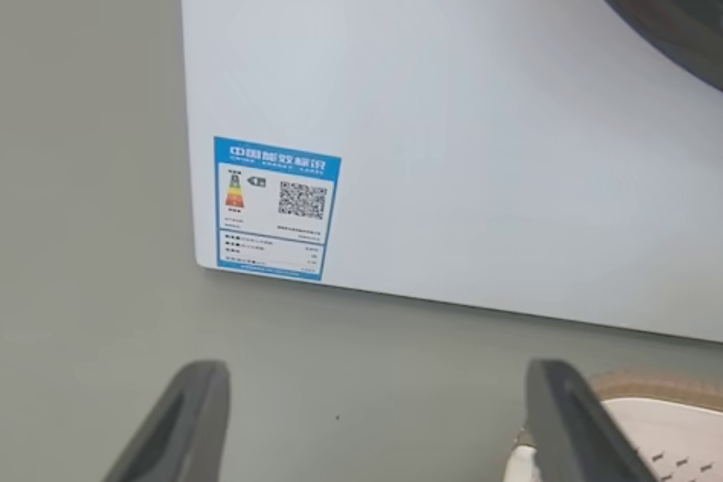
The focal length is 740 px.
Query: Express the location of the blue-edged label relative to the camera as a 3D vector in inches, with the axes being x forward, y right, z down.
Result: (15.5, -2.4, -2.0)
